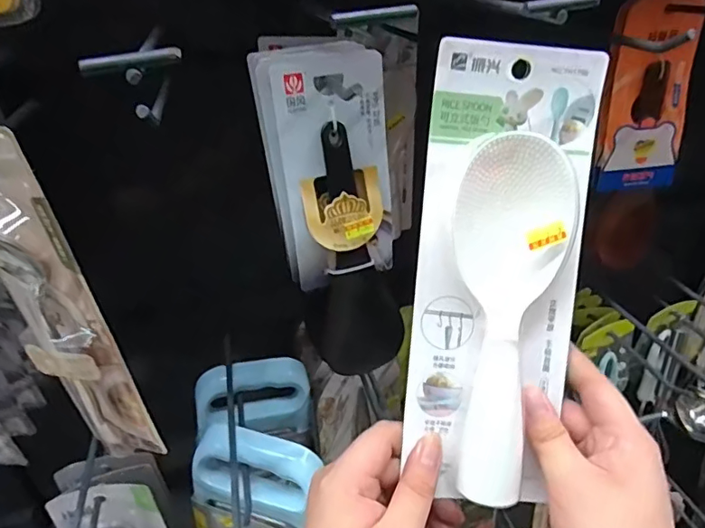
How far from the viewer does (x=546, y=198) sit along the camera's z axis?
0.287m

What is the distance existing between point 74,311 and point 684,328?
62.9 cm

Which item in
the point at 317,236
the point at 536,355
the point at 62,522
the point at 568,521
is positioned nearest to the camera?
the point at 568,521

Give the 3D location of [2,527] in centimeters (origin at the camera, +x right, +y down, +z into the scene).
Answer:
(-50.3, 37.8, 75.5)

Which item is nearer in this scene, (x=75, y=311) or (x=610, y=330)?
(x=75, y=311)

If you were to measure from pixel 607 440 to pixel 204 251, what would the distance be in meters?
0.519

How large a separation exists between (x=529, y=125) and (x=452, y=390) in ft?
0.523

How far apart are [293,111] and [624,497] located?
28.8 cm

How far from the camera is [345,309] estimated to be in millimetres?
396

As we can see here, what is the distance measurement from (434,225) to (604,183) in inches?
11.98

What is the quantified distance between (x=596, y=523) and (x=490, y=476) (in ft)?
0.182

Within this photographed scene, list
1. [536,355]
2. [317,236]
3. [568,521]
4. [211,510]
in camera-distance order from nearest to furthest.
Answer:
[568,521] → [536,355] → [317,236] → [211,510]

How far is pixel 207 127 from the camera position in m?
0.623

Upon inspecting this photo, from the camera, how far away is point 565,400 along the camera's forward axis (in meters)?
0.317

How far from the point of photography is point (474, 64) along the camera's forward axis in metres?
0.288

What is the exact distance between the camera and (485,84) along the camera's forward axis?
0.291 meters

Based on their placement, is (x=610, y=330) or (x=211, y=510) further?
(x=610, y=330)

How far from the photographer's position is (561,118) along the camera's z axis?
0.976ft

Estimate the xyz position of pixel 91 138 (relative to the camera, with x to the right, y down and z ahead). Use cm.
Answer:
(-25.4, -12.2, 51.1)

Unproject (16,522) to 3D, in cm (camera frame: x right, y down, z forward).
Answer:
(-48.3, 37.1, 75.6)

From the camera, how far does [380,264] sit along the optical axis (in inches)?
15.78

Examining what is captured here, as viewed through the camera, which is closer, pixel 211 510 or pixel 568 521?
pixel 568 521

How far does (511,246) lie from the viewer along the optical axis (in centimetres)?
29.2
